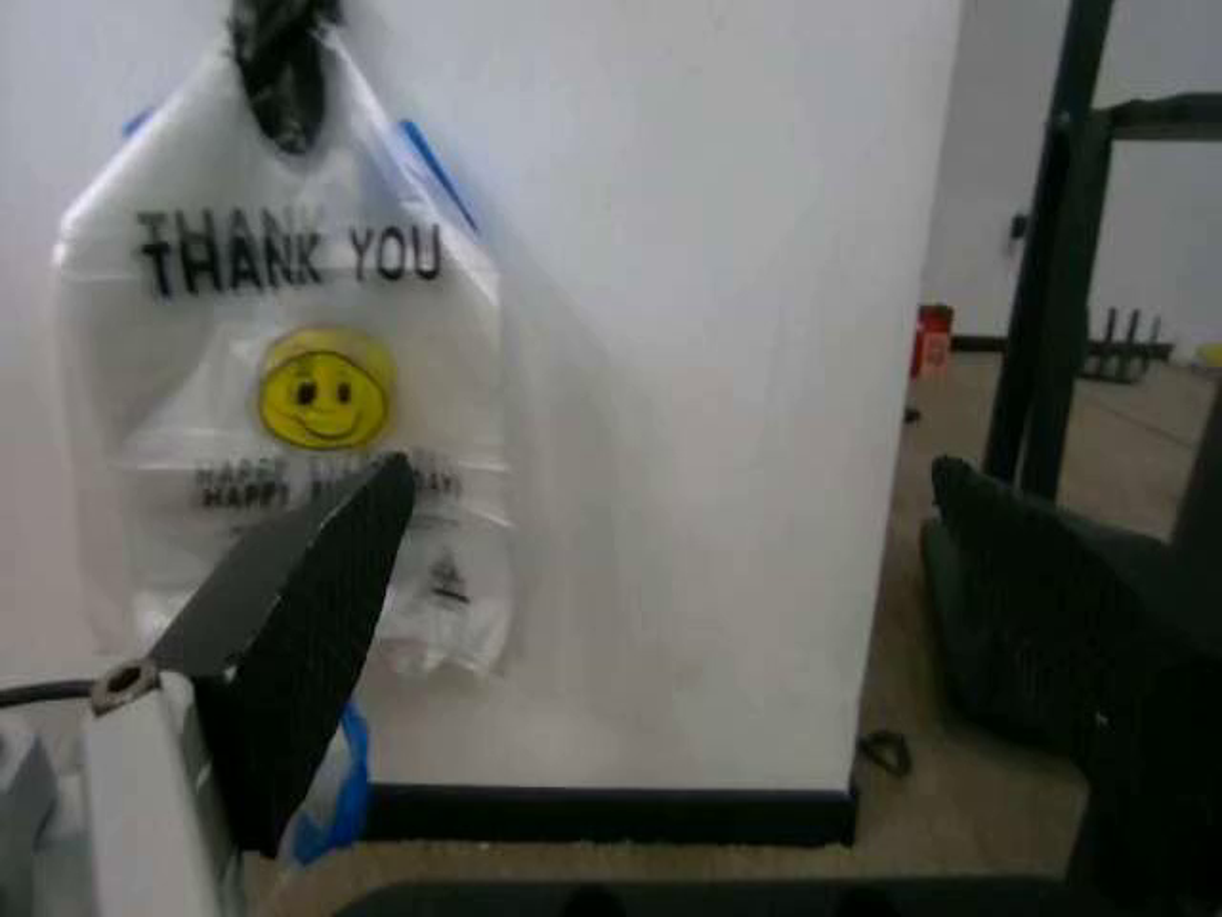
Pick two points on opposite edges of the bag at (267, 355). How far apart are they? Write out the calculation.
Real span ≈ 31.7 cm
Edges: (62, 365), (498, 345)
Span in the image = sqrt((498 - 62)^2 + (365 - 345)^2) = 436 px
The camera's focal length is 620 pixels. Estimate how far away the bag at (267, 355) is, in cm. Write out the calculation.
Distance = focal length * real span / span in the image = 620 * 31.7 / 436 = 45.1 cm
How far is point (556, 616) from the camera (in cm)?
58.8
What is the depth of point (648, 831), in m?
0.64
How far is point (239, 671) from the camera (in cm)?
7.0
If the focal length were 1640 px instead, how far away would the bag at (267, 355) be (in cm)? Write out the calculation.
Distance = focal length * real span / span in the image = 1640 * 31.7 / 436 = 119.2 cm
